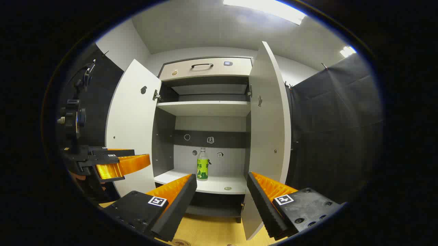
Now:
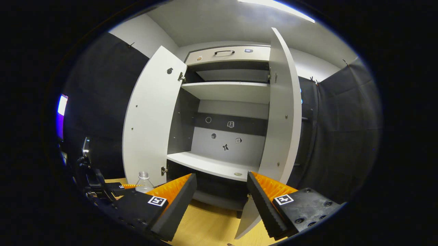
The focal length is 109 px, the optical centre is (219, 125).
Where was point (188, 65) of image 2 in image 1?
[162, 81]
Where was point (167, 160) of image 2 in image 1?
[156, 183]
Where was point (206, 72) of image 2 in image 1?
[181, 87]
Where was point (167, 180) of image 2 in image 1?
hidden
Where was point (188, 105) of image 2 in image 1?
[165, 123]
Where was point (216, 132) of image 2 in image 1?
[196, 149]
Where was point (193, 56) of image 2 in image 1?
[168, 69]
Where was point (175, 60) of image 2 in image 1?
[149, 76]
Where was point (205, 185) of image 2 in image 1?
[196, 199]
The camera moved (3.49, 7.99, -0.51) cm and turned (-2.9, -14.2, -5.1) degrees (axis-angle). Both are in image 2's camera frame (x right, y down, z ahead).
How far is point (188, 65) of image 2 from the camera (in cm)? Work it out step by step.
Same point in image 1: (162, 81)
Lens distortion: too large to triangulate
Depth by eye ~ 55.3 cm
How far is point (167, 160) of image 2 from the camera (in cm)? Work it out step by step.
Same point in image 1: (156, 183)
Lens distortion: too large to triangulate
Depth by eye ~ 53.7 cm
